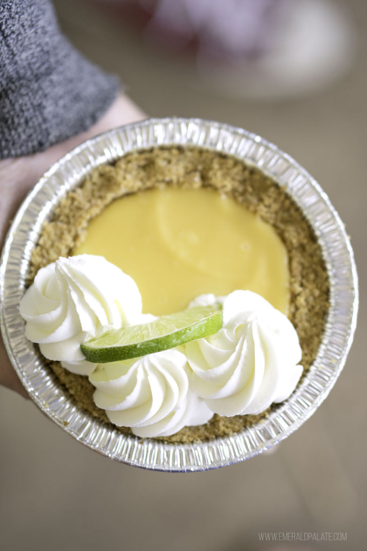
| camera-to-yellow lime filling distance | 23.5 cm. |
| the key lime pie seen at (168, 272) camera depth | 23.3 cm. |
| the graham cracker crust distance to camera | 23.9 cm. |
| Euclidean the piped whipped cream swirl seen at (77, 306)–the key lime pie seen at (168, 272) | 3.6 cm. |
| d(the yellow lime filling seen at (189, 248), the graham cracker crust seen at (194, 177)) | 2.6 cm. |
